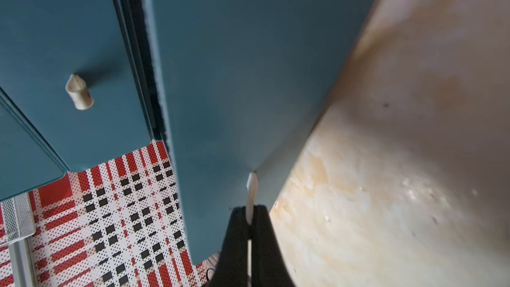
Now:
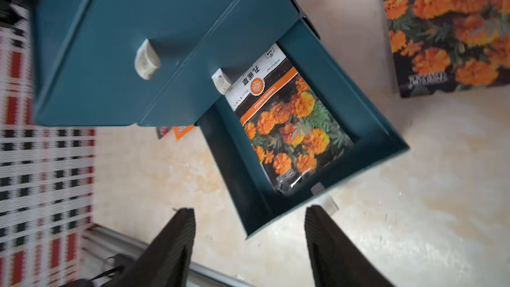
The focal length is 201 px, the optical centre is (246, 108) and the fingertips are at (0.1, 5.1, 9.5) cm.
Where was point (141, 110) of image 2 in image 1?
[51, 161]
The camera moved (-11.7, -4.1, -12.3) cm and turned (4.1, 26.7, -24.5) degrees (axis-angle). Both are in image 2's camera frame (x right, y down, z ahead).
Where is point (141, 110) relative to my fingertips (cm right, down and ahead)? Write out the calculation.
Same point in image 1: (51, 161)
Lens distortion: small
Without the rotation = (51, 161) rotated by (-4.1, -26.7, 24.5) degrees = (-361, 20)
Parallax in x = -361 - 141 = -502 px
Pixels from centre = -361 - 246 = -607 px
Depth = (focal length * move right - pixels from centre * move ahead) / parallax = (201 * (-11.7) - (-607) * (-12.3)) / (-502) = (-2351.7 - 7466.1) / (-502) = -9817.8 / (-502) = 19.6 cm
Right of the camera = (x - centre x) * depth / focal length = (141 - 246) * 19.6 / 201 = -10.2 cm
Down from the camera = (y - centre y) * depth / focal length = (110 - 108) * 19.6 / 201 = 0.2 cm
Offset = (right, down, depth) - fingertips = (-10.2, 0.2, 19.6) - (0.1, 5.1, 9.5) = (-10.3, -4.9, 10.1) cm
If I closed now, would that point be between the fingertips? no
